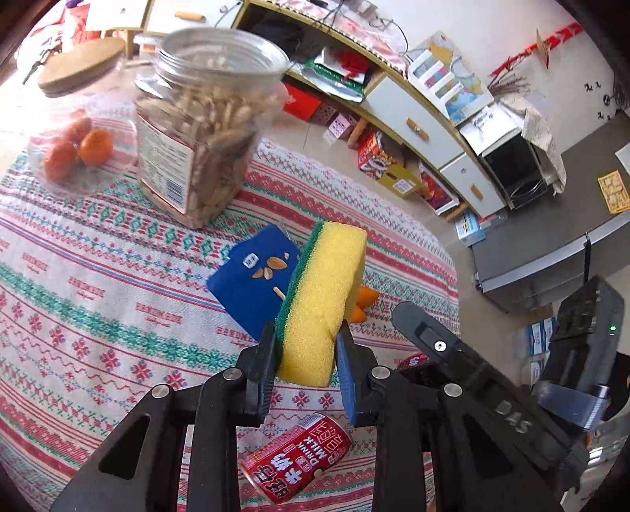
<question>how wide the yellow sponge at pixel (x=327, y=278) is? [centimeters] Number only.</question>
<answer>3.7</answer>
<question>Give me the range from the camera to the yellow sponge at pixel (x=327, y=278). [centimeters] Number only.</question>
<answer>12.7</answer>
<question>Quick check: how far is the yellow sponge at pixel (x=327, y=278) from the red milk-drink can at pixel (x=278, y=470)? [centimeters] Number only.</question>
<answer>14.5</answer>
